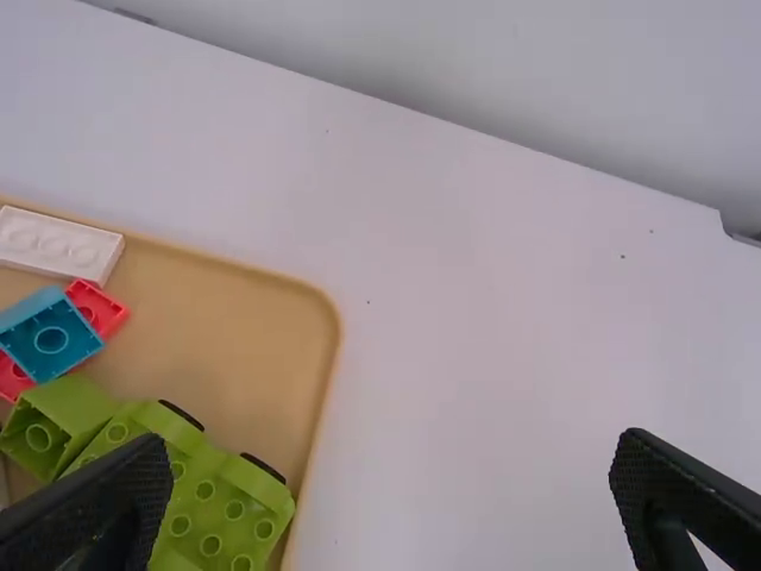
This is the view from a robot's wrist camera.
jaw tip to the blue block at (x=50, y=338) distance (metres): 0.199
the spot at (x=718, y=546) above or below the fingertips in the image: below
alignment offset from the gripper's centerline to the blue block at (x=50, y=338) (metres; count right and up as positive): -0.159, -0.042
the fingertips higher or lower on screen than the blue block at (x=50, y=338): lower
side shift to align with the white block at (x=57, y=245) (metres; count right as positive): -0.185
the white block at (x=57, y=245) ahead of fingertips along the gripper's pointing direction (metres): 0.169
